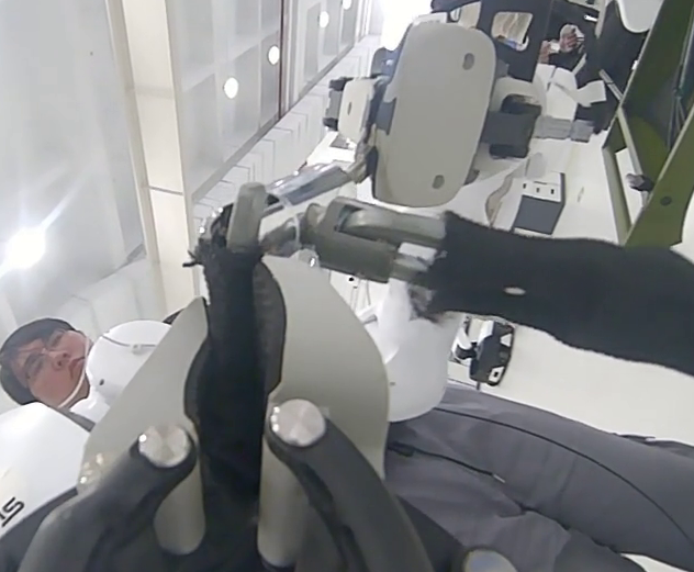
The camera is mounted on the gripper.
**How far apart are the spot at 82,101 and the black sleeve at 234,390 in real space, point to point? Reply in plain English.**
~5.431 m

**How far off is the black sleeve at 234,390 from whoever took this picture? Reply in plain English.**
Somewhere near 0.118 m.

**From this vantage point, how far off is the spot at 501,517? Reply in plain English.**
0.812 m from the camera.

**Along the viewing direction, how far away is the spot at 669,472? Reply in plain English.**
0.845 m or so.

**What is the Euclidean distance between the spot at 283,440 and the spot at 65,247? Reply in plain English.**
Roughly 5.480 m in a straight line.

**Tell me how far it is between the spot at 669,472 and the spot at 206,381. Reply in plain English.**
Looks like 0.922 m.

**how far is it the spot at 501,517 to the spot at 637,538
Reply in plain English.**
0.193 m

